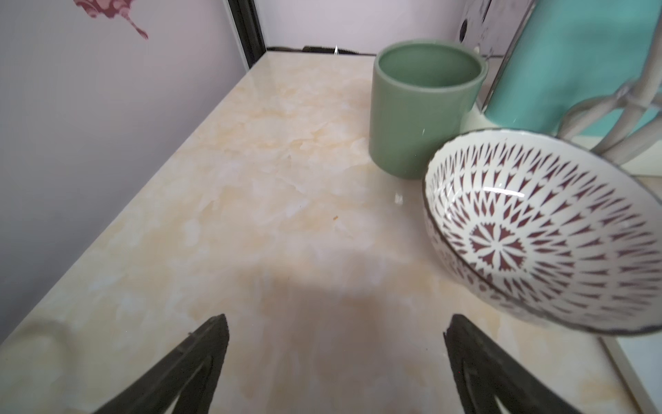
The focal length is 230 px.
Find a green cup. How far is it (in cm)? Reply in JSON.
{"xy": [418, 118], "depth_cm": 16.2}
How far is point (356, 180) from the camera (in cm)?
21.0
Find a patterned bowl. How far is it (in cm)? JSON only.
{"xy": [537, 233], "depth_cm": 14.7}
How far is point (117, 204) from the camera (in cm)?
25.6
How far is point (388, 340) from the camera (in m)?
0.136
